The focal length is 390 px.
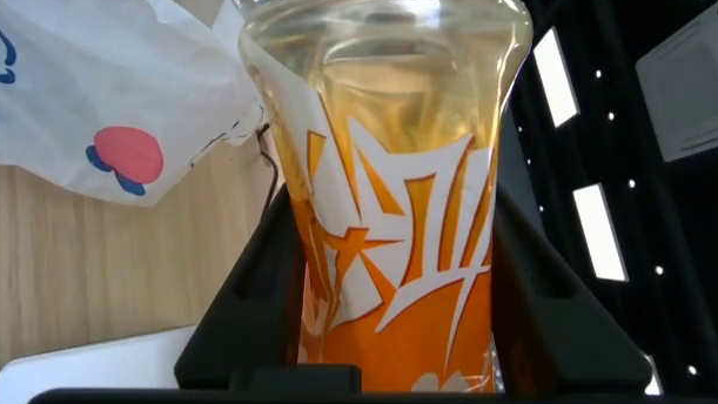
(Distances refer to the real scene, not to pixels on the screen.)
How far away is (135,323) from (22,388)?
0.07 metres

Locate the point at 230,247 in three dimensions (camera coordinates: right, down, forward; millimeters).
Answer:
(-105, 37, 318)

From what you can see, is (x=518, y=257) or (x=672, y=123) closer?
(x=518, y=257)

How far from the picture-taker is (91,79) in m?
0.12

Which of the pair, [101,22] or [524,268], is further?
[101,22]

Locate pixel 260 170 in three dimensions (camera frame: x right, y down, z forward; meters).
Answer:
(-0.113, -0.035, 0.440)

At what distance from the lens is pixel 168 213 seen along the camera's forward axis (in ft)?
0.76

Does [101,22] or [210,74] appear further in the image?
[210,74]

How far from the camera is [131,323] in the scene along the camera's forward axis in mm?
179

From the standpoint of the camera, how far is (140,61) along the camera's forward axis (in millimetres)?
132

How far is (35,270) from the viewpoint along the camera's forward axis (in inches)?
5.37

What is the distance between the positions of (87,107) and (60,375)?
0.08 m

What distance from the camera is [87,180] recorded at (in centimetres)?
13.9

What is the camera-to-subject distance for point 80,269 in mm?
155

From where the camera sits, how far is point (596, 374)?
0.207 ft

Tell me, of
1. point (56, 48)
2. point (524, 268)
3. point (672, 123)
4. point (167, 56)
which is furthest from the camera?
point (672, 123)

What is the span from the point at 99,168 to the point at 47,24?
0.162ft

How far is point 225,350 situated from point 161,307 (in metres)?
0.16

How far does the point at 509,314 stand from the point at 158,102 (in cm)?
13.6

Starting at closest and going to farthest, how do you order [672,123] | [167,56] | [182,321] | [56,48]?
[56,48], [167,56], [182,321], [672,123]

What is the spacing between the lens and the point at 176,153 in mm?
157

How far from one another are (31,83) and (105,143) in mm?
28

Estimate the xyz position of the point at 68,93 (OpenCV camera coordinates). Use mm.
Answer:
(-91, -34, 121)
